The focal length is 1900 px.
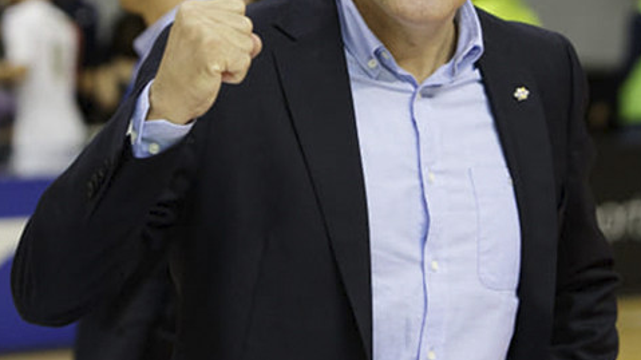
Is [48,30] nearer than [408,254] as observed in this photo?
No

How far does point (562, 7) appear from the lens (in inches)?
841

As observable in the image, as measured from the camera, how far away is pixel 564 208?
10.2 feet

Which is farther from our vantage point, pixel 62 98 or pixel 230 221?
pixel 62 98

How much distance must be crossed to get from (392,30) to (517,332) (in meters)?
0.52

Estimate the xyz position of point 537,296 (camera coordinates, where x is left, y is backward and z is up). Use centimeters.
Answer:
(-34, -302, -18)

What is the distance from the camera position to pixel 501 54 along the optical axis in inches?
123

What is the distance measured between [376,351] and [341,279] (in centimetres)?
13

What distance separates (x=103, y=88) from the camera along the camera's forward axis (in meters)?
12.9

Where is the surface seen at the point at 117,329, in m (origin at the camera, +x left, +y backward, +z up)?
(0.50, -4.67, -0.37)

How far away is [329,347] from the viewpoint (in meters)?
2.84

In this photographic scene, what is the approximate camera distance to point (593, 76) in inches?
803

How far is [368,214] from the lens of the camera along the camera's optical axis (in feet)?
9.43

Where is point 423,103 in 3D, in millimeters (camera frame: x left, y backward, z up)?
(-163, -3002, 121)

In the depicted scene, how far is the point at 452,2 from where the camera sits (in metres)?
2.88

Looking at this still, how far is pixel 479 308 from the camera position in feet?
9.68

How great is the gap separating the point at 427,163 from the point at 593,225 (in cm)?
40

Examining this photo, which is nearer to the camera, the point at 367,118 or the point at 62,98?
the point at 367,118

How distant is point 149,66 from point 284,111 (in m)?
0.22

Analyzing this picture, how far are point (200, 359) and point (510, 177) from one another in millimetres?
572

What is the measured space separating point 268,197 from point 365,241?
0.16m
